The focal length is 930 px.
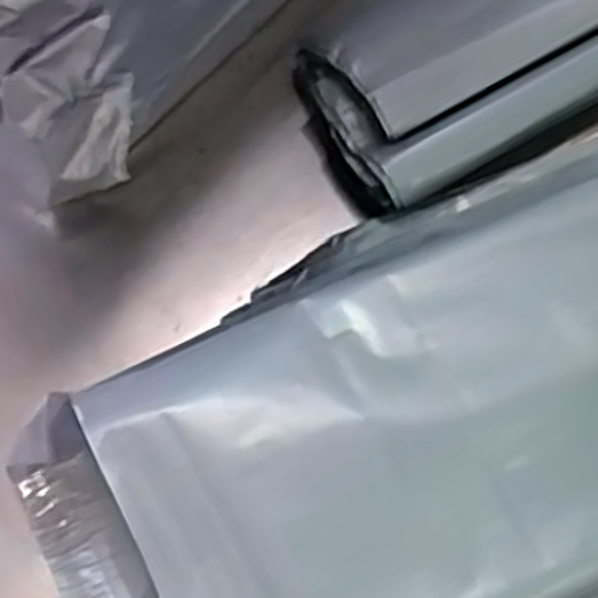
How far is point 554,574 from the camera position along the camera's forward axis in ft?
1.585

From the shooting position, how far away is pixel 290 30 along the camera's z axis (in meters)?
0.772

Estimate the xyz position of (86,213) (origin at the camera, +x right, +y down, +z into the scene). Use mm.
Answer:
(-158, -63, 684)

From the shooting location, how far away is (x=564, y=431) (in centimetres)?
51.5

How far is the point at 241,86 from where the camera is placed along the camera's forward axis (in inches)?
29.92

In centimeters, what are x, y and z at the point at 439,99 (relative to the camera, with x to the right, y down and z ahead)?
(9.5, -13.5, 67.0)

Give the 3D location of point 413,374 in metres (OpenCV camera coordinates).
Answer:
(0.063, 0.043, 0.522)

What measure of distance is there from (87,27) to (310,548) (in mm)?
301

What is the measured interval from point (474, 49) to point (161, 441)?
369mm

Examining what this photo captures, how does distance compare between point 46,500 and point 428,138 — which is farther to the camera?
point 428,138

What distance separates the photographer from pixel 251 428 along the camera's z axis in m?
0.494

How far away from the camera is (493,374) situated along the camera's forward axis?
0.530 metres

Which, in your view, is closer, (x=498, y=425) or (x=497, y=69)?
(x=498, y=425)

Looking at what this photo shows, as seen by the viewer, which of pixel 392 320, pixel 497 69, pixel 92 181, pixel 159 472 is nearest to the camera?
pixel 159 472

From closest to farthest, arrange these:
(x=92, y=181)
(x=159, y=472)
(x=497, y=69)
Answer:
1. (x=159, y=472)
2. (x=92, y=181)
3. (x=497, y=69)

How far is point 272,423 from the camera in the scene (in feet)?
1.627

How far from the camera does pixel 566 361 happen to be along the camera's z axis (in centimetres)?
53.4

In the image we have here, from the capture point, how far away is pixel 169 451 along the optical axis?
1.584ft

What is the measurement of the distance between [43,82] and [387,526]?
0.302 meters

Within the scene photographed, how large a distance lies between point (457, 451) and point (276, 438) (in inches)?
3.87

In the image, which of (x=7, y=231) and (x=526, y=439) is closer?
(x=526, y=439)

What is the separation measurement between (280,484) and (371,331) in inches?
4.05

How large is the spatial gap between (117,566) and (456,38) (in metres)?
0.428
